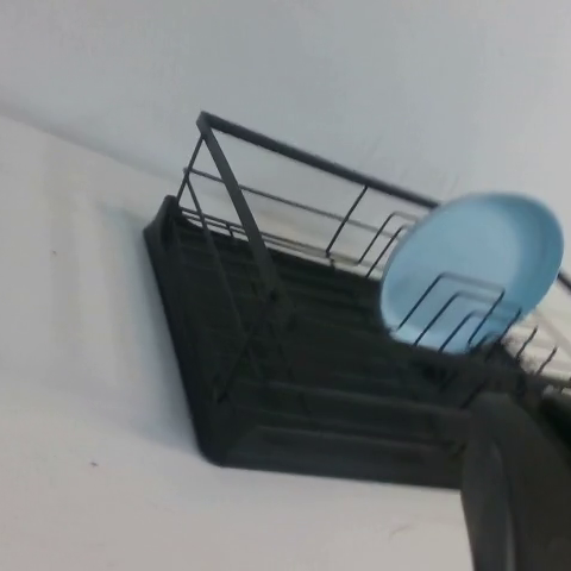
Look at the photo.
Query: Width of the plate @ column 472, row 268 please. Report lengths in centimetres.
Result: 17.8 cm
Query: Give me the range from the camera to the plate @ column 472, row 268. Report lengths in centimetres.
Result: 68.5 cm
